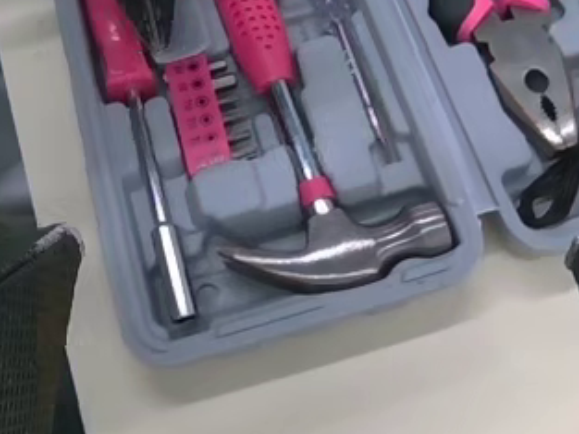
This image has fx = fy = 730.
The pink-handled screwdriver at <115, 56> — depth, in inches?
10.5 inches.
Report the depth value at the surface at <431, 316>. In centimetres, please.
24.2 centimetres.
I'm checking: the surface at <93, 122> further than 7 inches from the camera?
Yes.
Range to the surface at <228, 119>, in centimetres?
26.4 centimetres.
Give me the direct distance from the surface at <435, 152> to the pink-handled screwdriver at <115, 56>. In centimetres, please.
12.3 centimetres.
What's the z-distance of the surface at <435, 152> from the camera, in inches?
9.6 inches.
